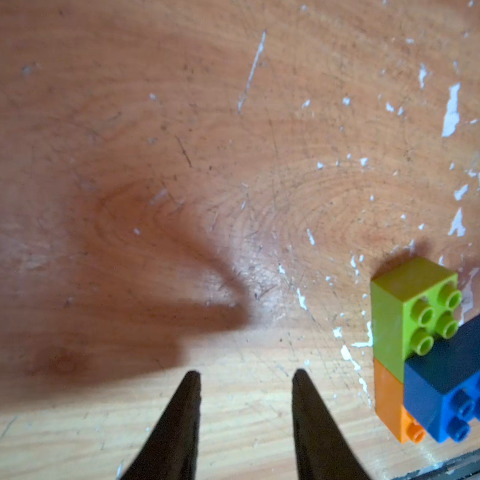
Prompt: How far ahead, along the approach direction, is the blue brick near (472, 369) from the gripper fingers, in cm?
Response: 1.8 cm

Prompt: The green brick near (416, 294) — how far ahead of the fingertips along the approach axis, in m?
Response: 0.032 m

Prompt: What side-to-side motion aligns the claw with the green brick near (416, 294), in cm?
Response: right by 7.5 cm

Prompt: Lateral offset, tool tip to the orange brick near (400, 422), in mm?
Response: right by 84 mm

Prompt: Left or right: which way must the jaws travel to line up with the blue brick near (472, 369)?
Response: right

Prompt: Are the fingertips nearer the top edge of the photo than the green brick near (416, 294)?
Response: no

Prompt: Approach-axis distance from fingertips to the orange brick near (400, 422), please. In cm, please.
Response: 2.5 cm

